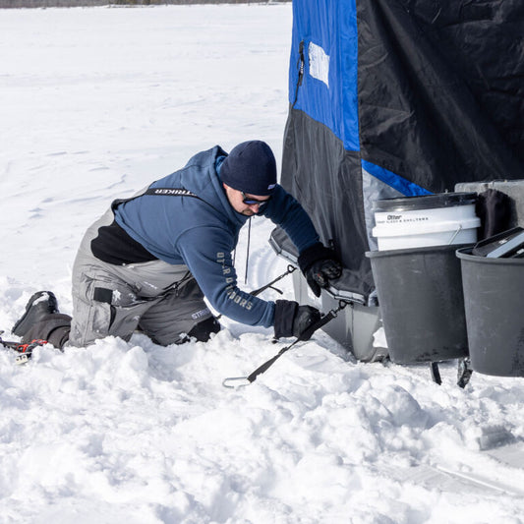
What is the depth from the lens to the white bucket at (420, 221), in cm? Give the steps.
Opposite edges: (372, 228), (480, 220)
Actual span across the view ≈ 37.2 cm
Span in the image = √((480 - 372)² + (228 - 220)²) = 108 px
Focal length ≈ 1580 px
Distance = focal length · actual span / span in the image = 1580 · 37.2 / 108 = 544.2 cm
